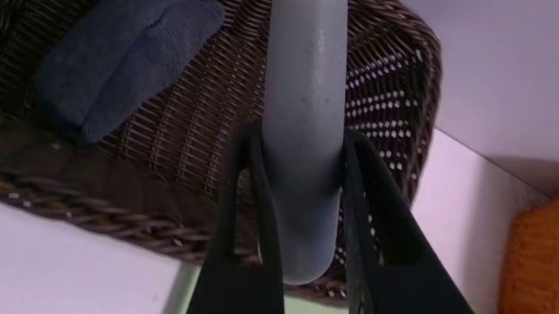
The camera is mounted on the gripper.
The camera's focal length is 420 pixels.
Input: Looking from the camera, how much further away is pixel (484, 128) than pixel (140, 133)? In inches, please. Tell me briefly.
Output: From the camera, pixel (484, 128) is more distant than pixel (140, 133) by 4.7 in.
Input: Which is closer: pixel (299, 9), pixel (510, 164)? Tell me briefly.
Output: Weighing pixel (299, 9) against pixel (510, 164) for camera distance, the nearer is pixel (299, 9).
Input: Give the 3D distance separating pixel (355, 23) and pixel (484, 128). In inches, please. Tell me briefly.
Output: From pixel (355, 23) to pixel (484, 128) it is 7.6 in.
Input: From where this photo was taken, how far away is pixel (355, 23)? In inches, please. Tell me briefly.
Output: Pixel (355, 23) is at a depth of 11.5 in.
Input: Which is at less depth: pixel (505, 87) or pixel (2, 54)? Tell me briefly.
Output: Comparing how far pixel (505, 87) and pixel (2, 54) are from the camera, the nearer is pixel (2, 54).
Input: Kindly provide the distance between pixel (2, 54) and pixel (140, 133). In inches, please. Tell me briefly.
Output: Going straight from pixel (2, 54) to pixel (140, 133) covers 3.8 in.
